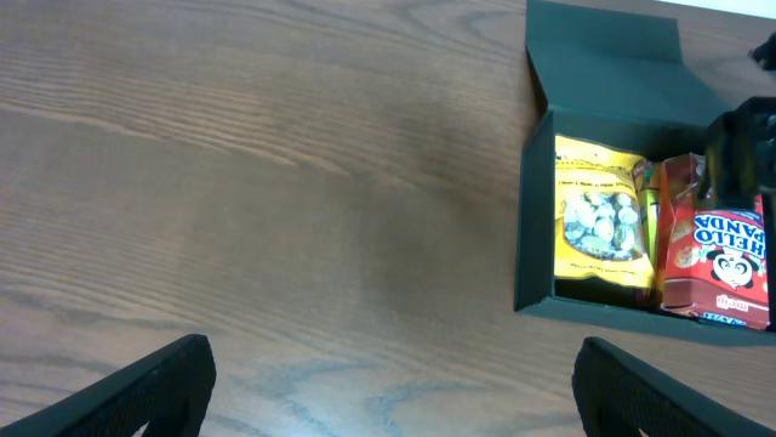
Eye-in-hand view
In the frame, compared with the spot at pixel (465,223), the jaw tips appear lower.
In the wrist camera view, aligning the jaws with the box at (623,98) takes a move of 0.24 m right and 0.01 m up.
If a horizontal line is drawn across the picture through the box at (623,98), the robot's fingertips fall below it.
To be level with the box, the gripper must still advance 0.34 m.
